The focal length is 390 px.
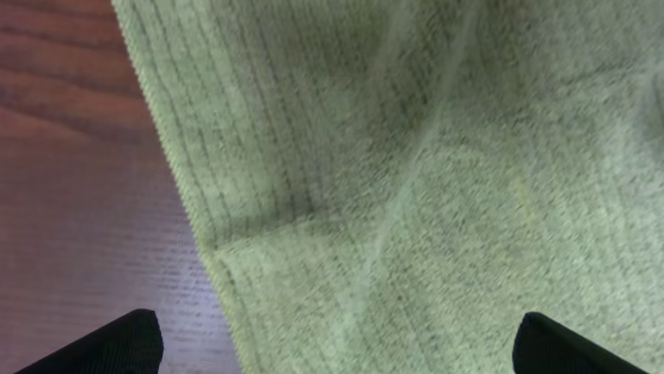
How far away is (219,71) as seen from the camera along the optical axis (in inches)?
6.40

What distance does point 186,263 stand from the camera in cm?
17.3

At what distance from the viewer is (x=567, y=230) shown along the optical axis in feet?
0.589

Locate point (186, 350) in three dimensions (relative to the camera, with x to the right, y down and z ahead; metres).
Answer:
(-0.068, 0.076, 0.179)

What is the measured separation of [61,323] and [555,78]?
0.247 m

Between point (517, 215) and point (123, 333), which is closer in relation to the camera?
point (123, 333)

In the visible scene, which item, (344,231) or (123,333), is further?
(344,231)

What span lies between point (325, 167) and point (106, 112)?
94 mm

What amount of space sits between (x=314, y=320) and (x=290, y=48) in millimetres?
122

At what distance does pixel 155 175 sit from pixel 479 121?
143 millimetres

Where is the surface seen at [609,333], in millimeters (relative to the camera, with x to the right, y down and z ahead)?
(138, 73, 189)

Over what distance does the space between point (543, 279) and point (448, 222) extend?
0.056 m

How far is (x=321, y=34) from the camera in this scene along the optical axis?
0.531ft

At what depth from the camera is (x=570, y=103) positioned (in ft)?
0.561

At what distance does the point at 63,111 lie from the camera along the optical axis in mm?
161

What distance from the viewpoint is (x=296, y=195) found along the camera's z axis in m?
0.171

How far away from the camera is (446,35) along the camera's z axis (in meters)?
0.164

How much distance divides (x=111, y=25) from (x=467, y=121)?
0.154 meters

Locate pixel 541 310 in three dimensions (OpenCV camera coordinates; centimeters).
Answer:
(10.1, 6.0, 18.5)

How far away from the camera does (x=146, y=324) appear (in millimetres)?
89
